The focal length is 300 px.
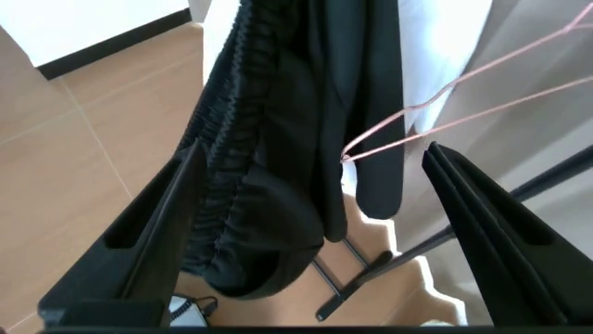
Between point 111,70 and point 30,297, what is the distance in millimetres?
1139

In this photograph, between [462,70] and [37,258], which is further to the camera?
[37,258]

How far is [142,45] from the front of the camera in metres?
1.729

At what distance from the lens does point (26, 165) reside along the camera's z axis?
4.294 feet

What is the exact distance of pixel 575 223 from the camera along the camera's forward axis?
1.998 feet

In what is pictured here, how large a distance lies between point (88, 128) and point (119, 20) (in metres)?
0.612

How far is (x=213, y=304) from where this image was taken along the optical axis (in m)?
0.930

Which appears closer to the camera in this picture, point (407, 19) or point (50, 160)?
point (407, 19)

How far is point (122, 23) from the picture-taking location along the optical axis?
1593 mm

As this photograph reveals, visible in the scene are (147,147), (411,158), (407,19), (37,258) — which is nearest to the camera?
(407,19)

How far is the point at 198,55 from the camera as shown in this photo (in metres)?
1.734

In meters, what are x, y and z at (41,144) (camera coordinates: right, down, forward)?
(-1.168, -0.116, 1.364)

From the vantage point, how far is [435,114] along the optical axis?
687mm

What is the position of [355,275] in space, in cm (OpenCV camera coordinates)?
(24.1, 42.4, 120.7)

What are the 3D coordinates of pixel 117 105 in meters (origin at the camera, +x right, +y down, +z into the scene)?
(-0.902, -0.324, 1.510)

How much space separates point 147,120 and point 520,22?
1.490m

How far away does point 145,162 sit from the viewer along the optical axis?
4.519ft

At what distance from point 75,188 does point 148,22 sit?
100.5 cm

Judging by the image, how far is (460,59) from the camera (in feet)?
1.831

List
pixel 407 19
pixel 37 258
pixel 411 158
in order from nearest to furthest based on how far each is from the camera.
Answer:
pixel 407 19 < pixel 411 158 < pixel 37 258

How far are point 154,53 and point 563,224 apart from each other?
6.278ft

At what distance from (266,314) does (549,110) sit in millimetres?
1041

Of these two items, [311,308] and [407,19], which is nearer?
[407,19]
